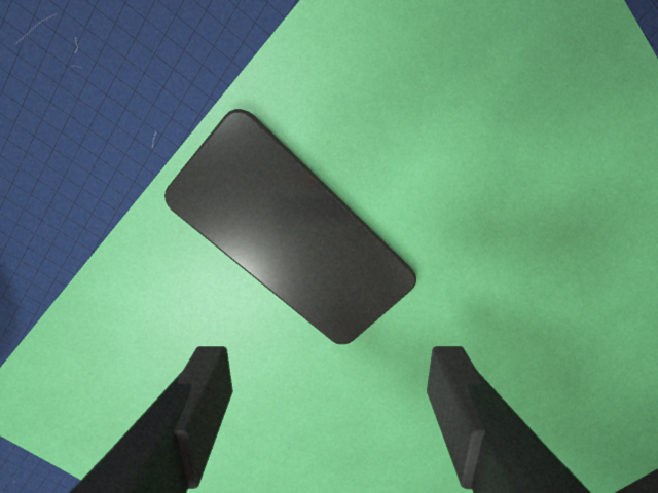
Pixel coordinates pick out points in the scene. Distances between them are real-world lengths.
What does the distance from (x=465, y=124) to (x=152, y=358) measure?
0.827 ft

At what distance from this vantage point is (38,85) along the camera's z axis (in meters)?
0.168

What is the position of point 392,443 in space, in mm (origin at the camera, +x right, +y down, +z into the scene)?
(50, 157, 254)

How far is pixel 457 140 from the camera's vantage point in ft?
0.591

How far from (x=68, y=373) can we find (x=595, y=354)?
1.237 ft

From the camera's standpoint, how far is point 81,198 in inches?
7.39

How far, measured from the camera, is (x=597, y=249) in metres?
0.203

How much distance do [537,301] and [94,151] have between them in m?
0.288

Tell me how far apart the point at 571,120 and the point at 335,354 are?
0.662 feet

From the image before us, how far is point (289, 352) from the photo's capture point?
225mm

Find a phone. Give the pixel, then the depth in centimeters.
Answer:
(288,229), 18.7 centimeters

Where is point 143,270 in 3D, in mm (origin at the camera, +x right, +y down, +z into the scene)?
(-118, 15, 203)

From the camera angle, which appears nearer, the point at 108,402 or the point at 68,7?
the point at 68,7

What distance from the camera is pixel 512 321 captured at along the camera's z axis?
0.720 ft

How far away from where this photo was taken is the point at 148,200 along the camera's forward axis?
0.188 meters

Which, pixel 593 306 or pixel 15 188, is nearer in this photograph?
pixel 15 188

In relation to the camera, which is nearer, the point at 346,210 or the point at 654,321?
the point at 346,210

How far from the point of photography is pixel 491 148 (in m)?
0.182
